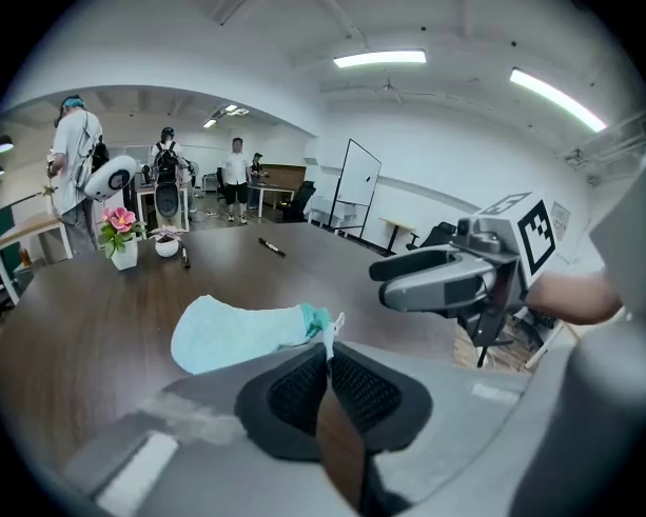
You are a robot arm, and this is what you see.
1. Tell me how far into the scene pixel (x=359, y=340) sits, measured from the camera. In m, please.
Looks like 0.24 meters.
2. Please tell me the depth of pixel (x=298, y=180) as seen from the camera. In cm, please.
Maybe 368 centimeters.
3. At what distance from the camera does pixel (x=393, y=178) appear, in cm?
Somewhere near 249 centimeters.
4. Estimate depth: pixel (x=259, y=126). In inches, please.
I'd say 151 inches.
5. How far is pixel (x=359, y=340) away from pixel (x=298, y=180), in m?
It comes to 4.06 meters.
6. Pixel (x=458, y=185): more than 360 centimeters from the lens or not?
No.
